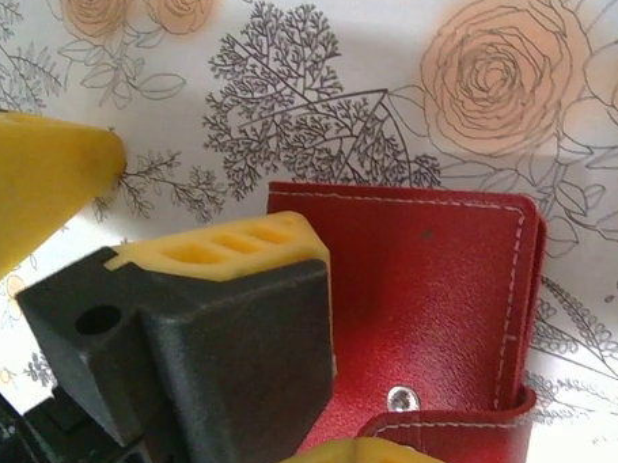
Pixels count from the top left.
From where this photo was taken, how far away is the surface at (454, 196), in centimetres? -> Roughly 12 centimetres
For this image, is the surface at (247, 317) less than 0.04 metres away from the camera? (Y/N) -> N
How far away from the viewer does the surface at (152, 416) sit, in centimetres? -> Roughly 8 centimetres
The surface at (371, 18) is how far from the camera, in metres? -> Roughly 0.14 metres
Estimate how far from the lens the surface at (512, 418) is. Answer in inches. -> Roughly 4 inches
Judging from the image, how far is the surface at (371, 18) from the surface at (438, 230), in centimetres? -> Roughly 6 centimetres
